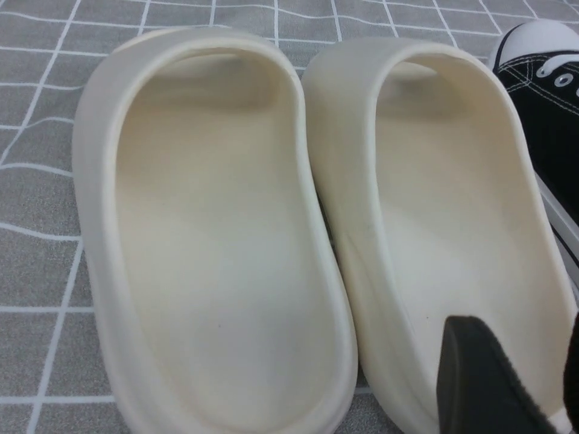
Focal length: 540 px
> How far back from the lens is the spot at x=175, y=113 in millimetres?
266
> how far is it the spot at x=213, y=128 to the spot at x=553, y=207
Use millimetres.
193
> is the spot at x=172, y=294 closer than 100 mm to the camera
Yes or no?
No.
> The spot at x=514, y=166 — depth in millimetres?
256
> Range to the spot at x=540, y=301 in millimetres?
239
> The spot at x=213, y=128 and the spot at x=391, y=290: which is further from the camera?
spot at x=213, y=128
